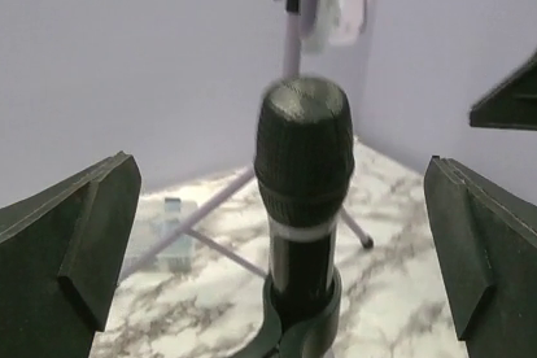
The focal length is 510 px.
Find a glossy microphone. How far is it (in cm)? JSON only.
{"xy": [304, 164], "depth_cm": 21.0}
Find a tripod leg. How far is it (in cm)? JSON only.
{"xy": [367, 241], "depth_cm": 86.2}
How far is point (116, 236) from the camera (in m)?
0.133
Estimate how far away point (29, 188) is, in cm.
82.2
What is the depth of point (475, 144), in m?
1.047
